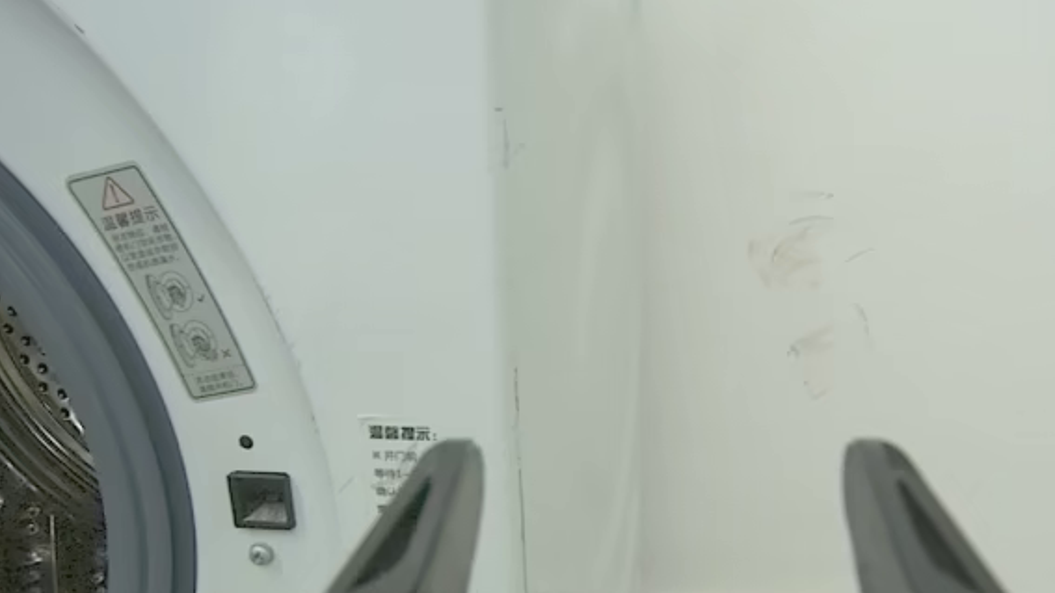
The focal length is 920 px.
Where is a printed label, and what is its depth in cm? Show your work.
Location: (112, 190)
Edges: (101, 172), (231, 394)
Apparent size = √((231 - 101)² + (394 - 172)²) = 257 px
Real size ≈ 8.3 cm
Depth = focal length × real size / apparent size = 920 × 8.3 / 257 = 29.7 cm
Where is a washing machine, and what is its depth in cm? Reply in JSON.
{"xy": [54, 84], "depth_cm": 28.5}
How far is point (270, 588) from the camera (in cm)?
34.8
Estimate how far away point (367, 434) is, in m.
0.300
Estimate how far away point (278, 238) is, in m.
0.279
